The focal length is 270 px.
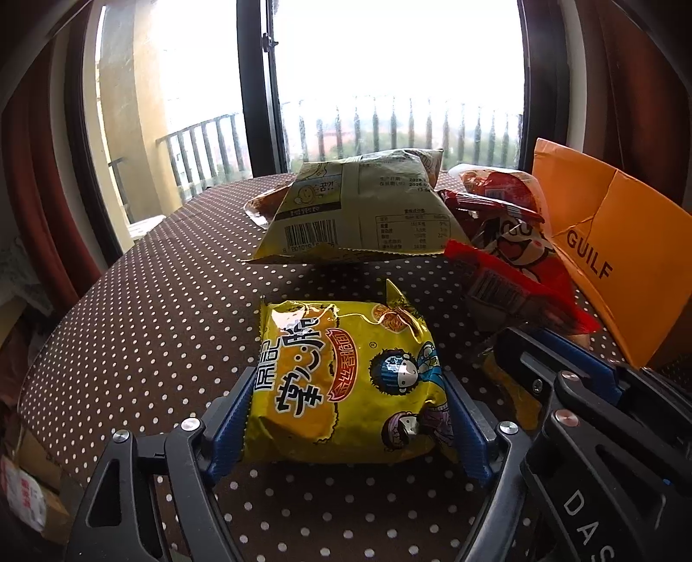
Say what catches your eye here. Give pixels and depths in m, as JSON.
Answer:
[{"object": "brown polka-dot tablecloth", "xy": [151, 302], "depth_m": 0.193}, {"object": "pale green chip bag", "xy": [363, 208], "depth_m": 0.145}, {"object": "yellow crispy-noodle packet", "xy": [346, 385], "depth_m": 0.097}]

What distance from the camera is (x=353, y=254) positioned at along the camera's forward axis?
0.504 feet

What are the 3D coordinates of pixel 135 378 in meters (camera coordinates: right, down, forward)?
(-0.145, 0.053, 0.132)

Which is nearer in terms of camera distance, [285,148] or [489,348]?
[489,348]

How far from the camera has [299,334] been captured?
11.4cm

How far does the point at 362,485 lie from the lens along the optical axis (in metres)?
0.09

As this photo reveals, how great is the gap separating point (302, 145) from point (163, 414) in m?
1.96

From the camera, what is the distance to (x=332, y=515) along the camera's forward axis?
8.1cm

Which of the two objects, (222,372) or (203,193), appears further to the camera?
(203,193)

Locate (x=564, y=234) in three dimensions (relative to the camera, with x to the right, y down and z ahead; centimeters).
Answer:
(20.9, -6.3, 19.4)

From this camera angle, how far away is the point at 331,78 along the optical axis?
133.8 centimetres

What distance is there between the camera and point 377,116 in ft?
5.03

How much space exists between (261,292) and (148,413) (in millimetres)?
119

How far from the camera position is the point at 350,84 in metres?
1.37

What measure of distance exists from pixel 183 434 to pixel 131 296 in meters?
0.23

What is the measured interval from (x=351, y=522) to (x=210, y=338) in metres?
0.14

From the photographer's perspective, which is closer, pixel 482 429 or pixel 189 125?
pixel 482 429

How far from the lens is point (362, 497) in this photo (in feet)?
0.28
